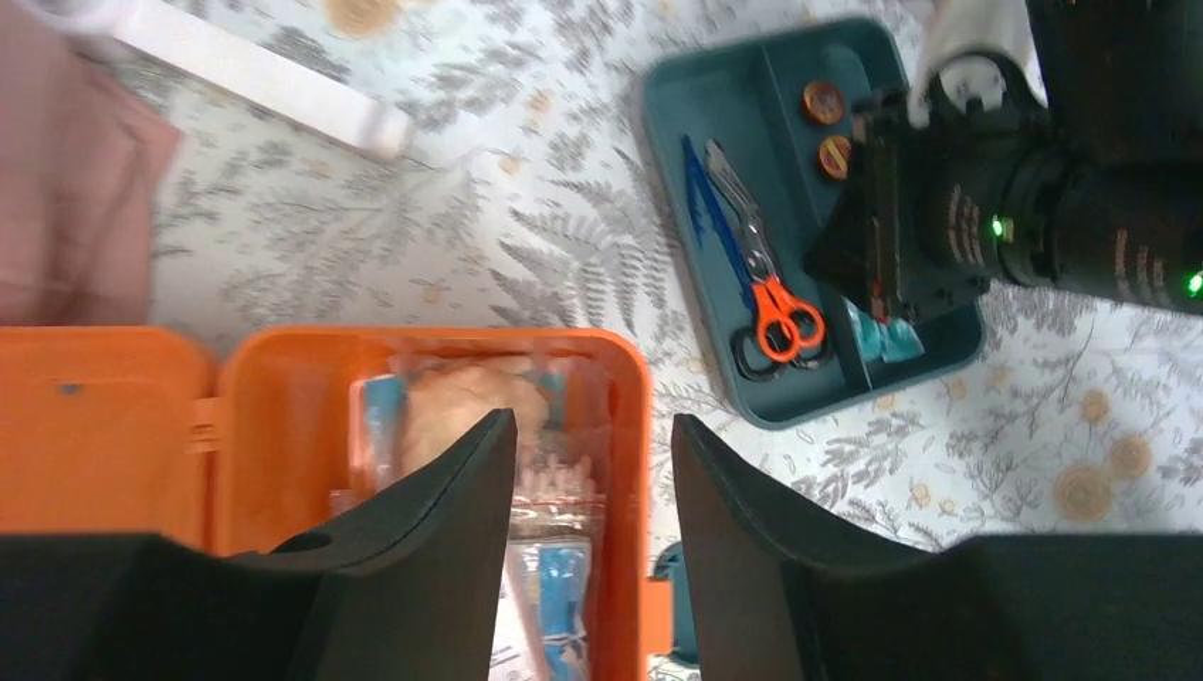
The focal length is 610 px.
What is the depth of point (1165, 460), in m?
0.385
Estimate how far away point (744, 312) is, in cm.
36.2
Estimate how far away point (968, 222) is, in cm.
22.7
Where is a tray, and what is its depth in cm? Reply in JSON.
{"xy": [724, 91], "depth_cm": 36.8}
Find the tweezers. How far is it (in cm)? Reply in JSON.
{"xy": [700, 185], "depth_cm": 36.3}
